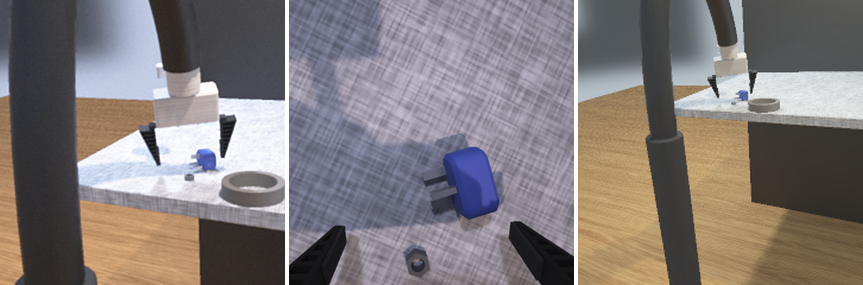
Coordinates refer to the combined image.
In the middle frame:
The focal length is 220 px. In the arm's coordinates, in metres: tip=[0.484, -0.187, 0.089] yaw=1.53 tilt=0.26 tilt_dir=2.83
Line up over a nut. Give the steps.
Nut: pixel (420, 268)
Where the gripper would land: (422, 219)
Gap right in the picture ≈ -0.004 m
Gap up in the picture ≈ -0.036 m
Picture right, in the arm's axes = (cos(yaw), sin(yaw)) = (cos(1.53), sin(1.53)) = (0.041, 0.999)
Picture up, in the arm's axes = (-sin(yaw), cos(yaw)) = (-0.999, 0.041)
Move = gap right × picture right + gap up × picture up = -0.004 × (0.041, 0.999) + (-0.036) × (-0.999, 0.041) = (0.036, -0.005) m
Goal = tip + move = (0.484, -0.187) + (0.036, -0.005) = (0.520, -0.192) m
Distance to move = √(0.036² + (-0.005)²) = 0.036 m
Already lined up (within 0.02 m)? 0.036 ≥ 0.02, so no
